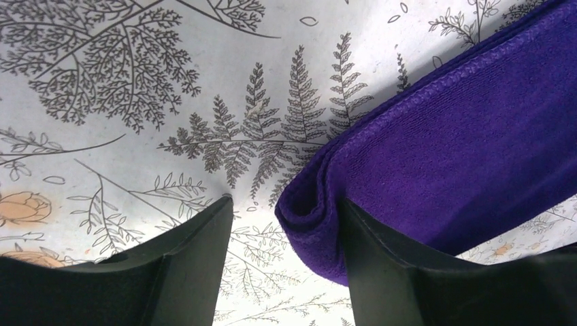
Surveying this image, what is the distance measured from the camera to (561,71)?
0.480ft

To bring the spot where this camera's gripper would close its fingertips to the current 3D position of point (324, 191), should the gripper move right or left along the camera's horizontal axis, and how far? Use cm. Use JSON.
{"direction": "right", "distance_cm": 1.8}

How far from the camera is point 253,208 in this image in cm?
15.7

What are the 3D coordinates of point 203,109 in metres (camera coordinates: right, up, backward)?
(-0.035, 0.023, -0.119)

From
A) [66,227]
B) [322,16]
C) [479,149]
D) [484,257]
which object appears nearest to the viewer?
[322,16]

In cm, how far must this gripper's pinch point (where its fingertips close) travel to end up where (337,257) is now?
3.7

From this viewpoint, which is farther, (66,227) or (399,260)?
(66,227)

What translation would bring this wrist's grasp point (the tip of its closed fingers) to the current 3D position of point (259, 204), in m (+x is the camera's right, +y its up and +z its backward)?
(-0.014, -0.001, -0.008)

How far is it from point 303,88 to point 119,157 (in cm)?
8.2

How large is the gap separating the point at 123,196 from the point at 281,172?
0.242 feet

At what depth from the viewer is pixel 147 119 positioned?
115mm

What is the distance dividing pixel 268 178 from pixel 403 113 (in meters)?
0.072

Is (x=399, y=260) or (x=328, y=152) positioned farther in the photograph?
(x=328, y=152)

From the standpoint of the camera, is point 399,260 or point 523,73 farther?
point 523,73

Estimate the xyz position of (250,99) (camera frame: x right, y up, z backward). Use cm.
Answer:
(-1.6, 2.8, -12.2)

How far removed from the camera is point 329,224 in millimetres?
130

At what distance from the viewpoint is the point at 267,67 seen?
11.6 centimetres

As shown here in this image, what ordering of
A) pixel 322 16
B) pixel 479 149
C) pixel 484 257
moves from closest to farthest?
1. pixel 322 16
2. pixel 479 149
3. pixel 484 257

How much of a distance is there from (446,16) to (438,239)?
0.459 feet

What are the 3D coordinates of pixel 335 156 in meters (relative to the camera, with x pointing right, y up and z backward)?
(0.020, 0.004, -0.133)

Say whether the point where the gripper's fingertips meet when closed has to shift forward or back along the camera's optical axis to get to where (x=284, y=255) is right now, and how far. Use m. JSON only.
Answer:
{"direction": "forward", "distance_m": 0.039}

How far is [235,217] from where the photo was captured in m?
0.158

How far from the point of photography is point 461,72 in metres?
0.132

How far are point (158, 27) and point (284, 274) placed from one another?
164mm

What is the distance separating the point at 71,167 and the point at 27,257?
58mm

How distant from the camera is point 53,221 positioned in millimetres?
129

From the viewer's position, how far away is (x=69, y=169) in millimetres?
118
